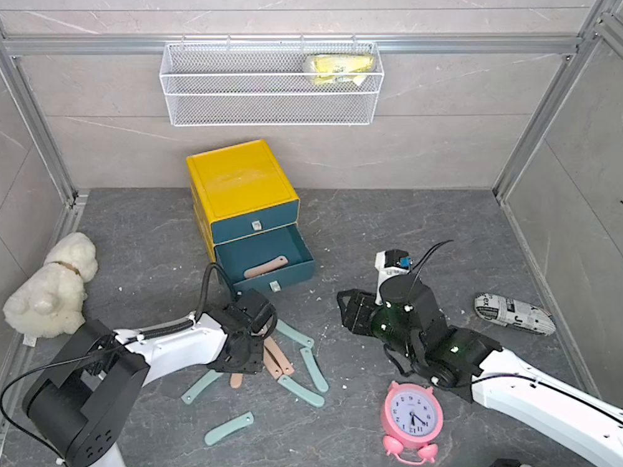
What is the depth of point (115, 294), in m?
1.04
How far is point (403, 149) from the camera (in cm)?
116.5
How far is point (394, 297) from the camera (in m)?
0.61
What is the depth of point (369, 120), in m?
0.96
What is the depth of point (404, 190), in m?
1.24
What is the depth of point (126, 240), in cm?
112.9
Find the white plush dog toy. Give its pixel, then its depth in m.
(48, 304), 0.869 m
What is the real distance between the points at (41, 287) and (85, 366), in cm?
46.1
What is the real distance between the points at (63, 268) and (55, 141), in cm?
37.0
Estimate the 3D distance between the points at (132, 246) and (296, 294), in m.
0.42
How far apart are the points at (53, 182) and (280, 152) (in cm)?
60.9
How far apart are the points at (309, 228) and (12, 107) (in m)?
0.75
